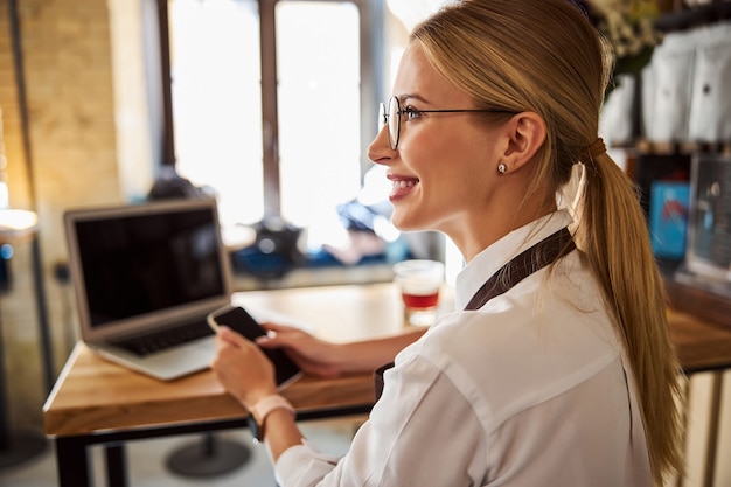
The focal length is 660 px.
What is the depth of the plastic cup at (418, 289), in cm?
165.1
